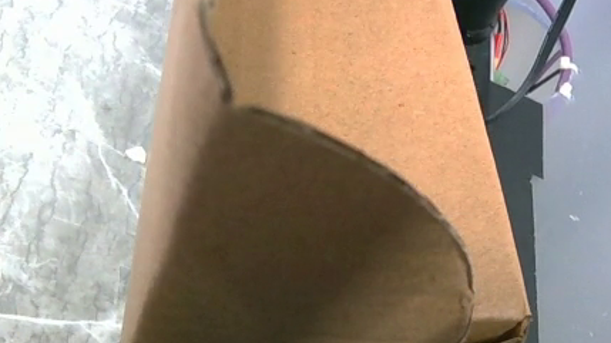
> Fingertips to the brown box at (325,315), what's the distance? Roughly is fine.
7 cm
